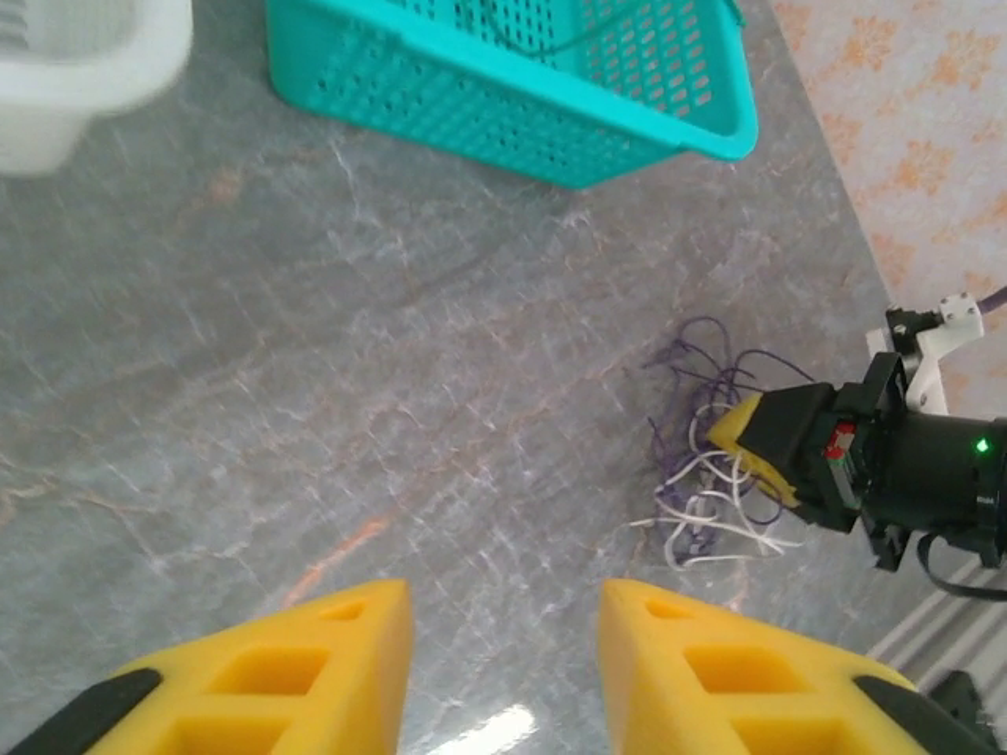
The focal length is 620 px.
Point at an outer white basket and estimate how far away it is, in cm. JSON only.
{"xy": [131, 43], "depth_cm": 16.9}
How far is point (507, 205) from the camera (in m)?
0.363
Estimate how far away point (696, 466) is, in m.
0.384
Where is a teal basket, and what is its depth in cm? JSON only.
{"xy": [568, 93], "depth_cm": 25.5}
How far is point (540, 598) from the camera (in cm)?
30.6
